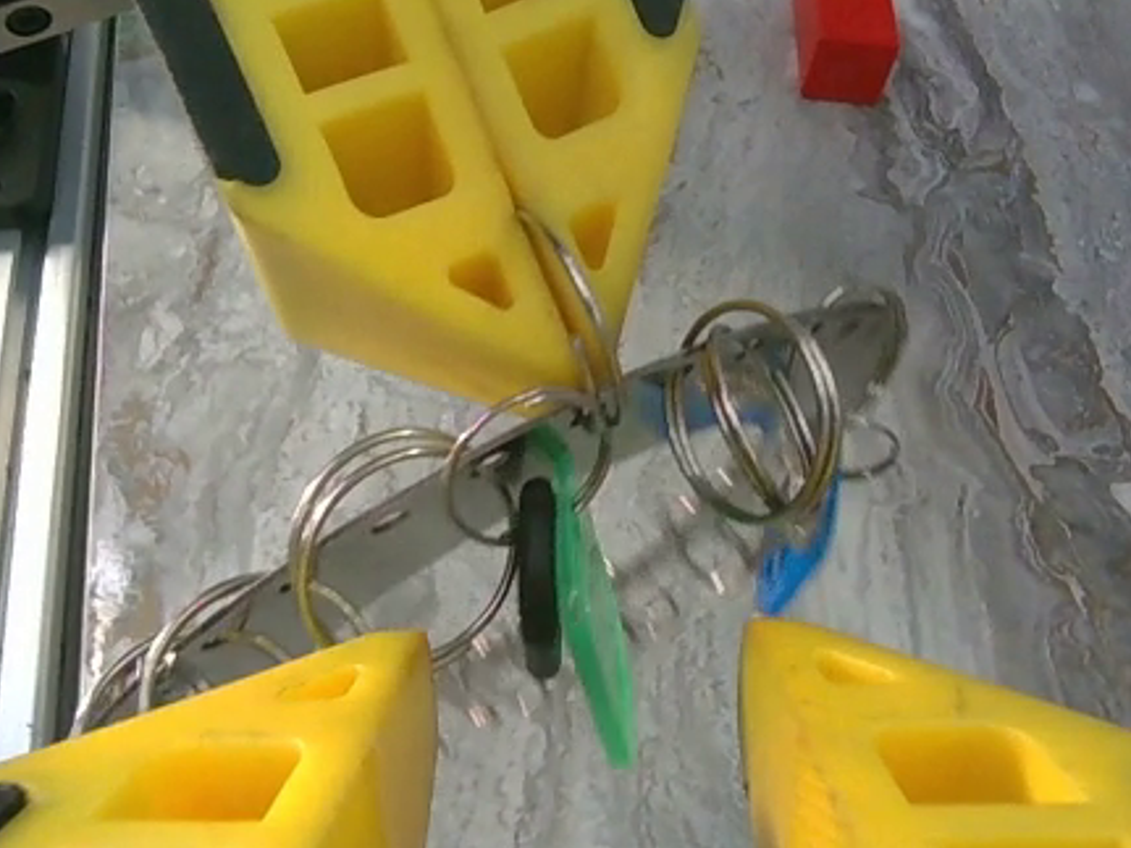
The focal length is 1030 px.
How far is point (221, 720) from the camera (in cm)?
7.4
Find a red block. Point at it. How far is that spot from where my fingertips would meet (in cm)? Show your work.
Where the fingertips would meet: at (589, 675), depth ≈ 9.3 cm
Red block: at (846, 11), depth ≈ 37.0 cm
Forward = object depth − fingertip depth = 37.0 − 9.3 = 27.7 cm
Right of the fingertips ≈ 9.6 cm
Down from the fingertips ≈ -13.5 cm
Distance = √(forward² + right² + down²) = √(27.7² + 9.6² + (-13.5)²) = 32.3 cm
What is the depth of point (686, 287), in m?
0.33
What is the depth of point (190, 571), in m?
0.26
